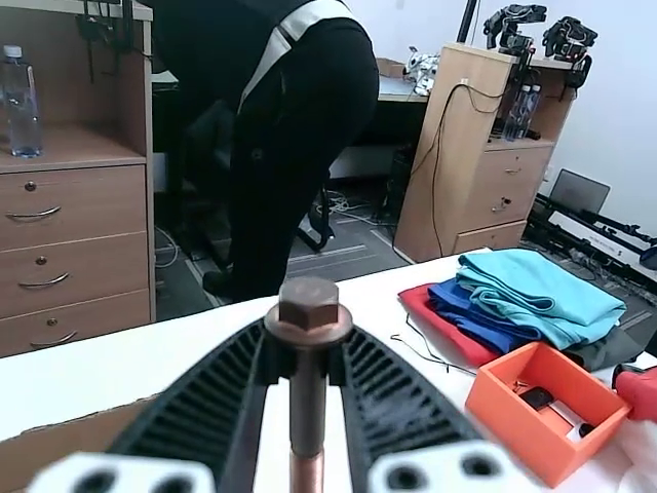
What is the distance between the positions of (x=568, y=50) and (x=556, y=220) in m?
1.198

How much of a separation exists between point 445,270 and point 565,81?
6.346ft

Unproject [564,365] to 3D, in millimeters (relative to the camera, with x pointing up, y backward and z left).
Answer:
(-122, -479, -242)

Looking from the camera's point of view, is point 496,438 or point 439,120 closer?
point 496,438

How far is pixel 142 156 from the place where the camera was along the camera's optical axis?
1.418 metres

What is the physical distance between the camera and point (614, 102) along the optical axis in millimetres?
2730

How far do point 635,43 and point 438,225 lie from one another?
5.158 feet

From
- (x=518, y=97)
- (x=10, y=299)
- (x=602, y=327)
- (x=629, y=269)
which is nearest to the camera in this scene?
(x=602, y=327)

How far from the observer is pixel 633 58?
102.60 inches

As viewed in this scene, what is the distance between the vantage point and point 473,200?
221.2cm

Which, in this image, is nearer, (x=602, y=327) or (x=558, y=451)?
(x=558, y=451)

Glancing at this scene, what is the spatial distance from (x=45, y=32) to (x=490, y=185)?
186.1cm

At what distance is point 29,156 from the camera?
131.9 centimetres

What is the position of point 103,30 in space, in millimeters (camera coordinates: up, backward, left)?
(568, -1220, 592)

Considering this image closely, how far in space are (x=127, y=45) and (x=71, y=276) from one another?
72.4 centimetres

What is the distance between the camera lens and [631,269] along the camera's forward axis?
104.28 inches

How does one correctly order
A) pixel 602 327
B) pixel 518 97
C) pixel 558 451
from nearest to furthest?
pixel 558 451, pixel 602 327, pixel 518 97

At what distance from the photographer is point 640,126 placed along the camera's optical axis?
264.0 centimetres

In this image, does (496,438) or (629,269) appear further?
(629,269)

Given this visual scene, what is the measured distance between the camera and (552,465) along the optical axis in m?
0.390

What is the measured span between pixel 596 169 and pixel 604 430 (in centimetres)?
291.0

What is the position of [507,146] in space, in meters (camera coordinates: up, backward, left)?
(0.467, -2.163, -0.832)

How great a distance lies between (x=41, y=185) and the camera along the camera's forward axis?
1301 millimetres
